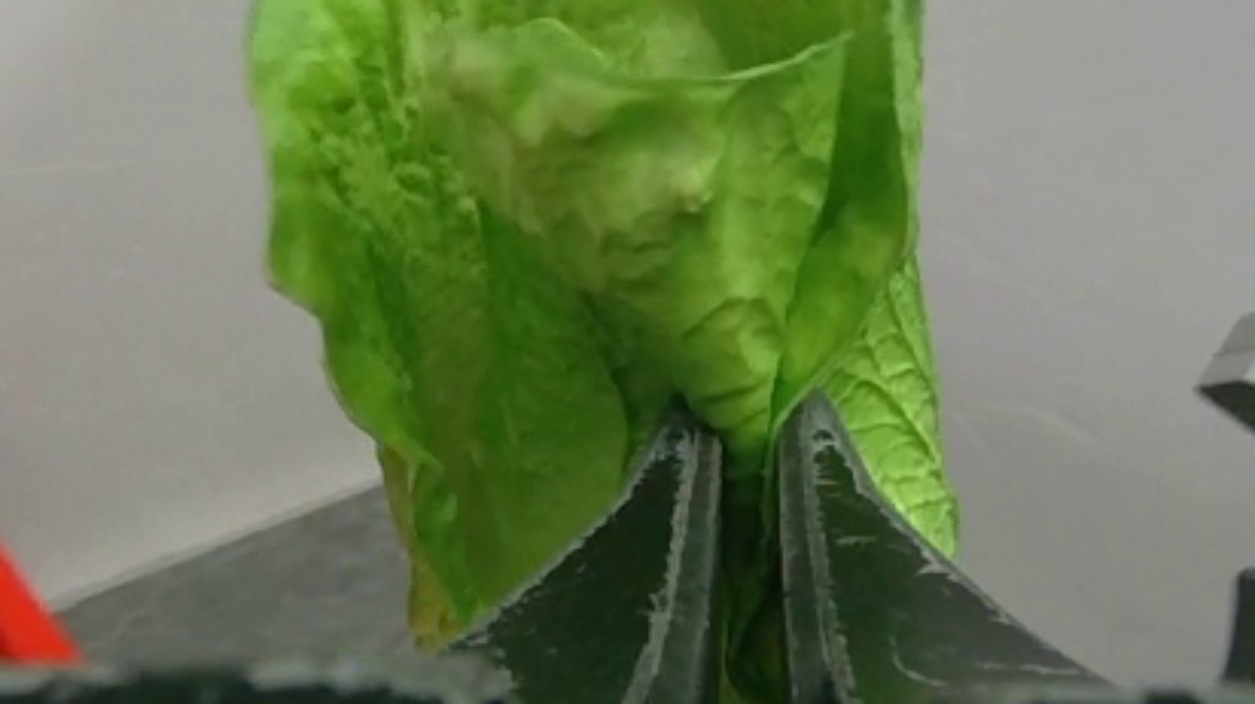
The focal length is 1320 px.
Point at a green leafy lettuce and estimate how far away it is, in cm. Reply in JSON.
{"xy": [583, 89], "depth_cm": 11.8}
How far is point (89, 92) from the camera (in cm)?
62.1
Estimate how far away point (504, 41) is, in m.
0.124
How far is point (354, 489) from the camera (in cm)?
85.2
